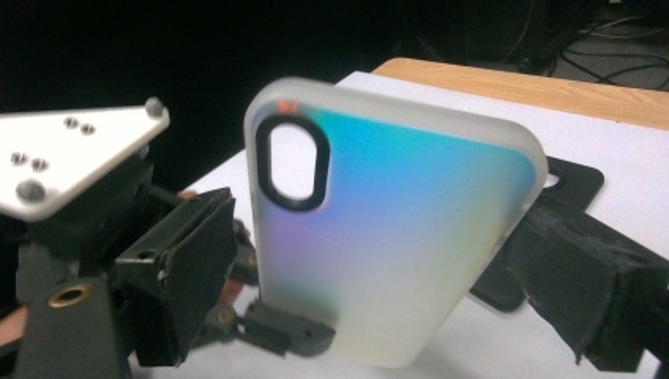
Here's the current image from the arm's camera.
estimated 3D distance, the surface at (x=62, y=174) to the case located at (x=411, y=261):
11.9 centimetres
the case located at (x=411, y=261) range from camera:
11.5 centimetres
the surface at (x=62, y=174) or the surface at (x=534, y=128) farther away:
the surface at (x=534, y=128)
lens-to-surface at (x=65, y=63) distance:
73.9 centimetres
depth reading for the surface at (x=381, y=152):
9.1 centimetres
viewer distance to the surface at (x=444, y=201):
9.6 centimetres
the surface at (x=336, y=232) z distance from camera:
11.5 centimetres
